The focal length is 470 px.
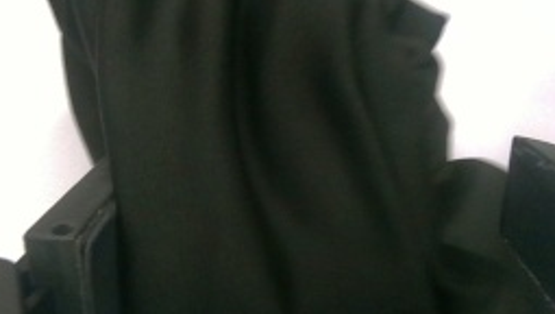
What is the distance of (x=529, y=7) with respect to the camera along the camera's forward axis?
222mm

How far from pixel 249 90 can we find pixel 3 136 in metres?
0.148

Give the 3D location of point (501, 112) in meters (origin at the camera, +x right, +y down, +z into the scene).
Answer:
(0.095, -0.019, 0.198)

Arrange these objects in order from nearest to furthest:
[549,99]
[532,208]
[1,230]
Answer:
[532,208]
[1,230]
[549,99]

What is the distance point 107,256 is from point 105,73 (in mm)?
31

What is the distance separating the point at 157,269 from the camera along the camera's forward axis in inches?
2.94

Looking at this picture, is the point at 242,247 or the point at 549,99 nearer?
the point at 242,247

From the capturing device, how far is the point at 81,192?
78 mm

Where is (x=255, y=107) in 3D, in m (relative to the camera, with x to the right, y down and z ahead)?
(-0.004, -0.008, 0.077)

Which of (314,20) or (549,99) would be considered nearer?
(314,20)

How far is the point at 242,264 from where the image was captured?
0.237 feet

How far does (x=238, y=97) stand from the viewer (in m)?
0.077

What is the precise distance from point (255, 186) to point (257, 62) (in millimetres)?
20

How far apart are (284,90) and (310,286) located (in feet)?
0.101

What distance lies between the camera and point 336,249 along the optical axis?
72mm

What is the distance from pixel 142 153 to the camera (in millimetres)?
77

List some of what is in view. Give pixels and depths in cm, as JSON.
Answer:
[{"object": "cloth", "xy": [262, 149], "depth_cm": 7.6}]

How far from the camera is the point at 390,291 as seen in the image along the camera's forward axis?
7.1cm
